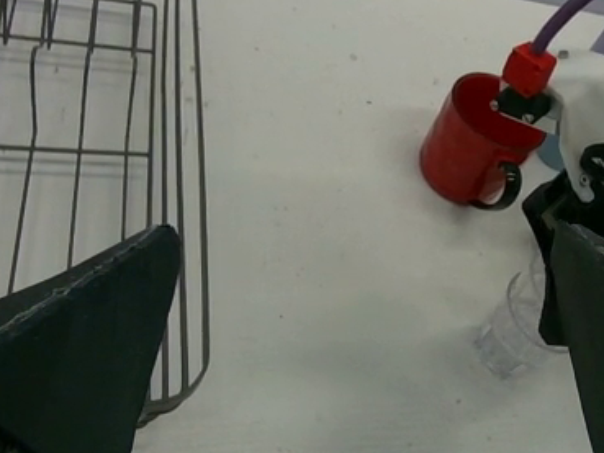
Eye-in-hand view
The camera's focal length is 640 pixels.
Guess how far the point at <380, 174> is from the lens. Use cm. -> 55.2
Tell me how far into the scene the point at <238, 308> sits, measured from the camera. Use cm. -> 45.2
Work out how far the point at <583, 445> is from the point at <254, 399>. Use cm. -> 24.0
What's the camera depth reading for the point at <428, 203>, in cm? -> 54.7
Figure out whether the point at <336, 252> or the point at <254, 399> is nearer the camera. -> point at <254, 399>
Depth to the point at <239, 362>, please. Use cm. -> 43.2
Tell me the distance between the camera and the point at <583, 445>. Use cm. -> 45.3
